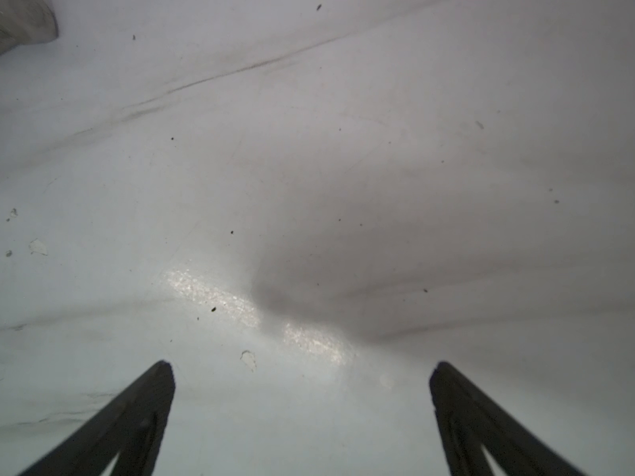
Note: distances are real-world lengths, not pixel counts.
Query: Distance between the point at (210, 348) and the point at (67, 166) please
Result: Approx. 11.9 centimeters
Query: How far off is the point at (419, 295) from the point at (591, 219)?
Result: Approx. 6.9 centimeters
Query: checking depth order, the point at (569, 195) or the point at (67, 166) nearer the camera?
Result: The point at (569, 195)
